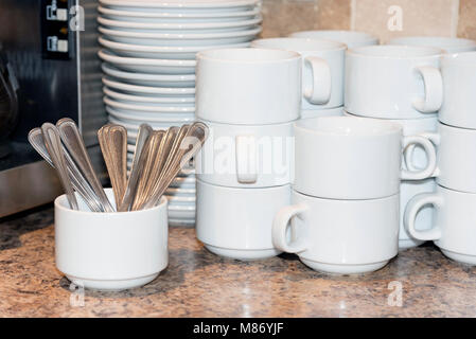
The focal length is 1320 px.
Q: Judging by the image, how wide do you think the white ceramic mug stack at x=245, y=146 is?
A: 67 millimetres
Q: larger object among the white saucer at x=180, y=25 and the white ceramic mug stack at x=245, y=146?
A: the white ceramic mug stack
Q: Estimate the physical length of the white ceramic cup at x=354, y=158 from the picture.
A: 104 millimetres
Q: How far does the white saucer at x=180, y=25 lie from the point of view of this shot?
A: 1083 millimetres
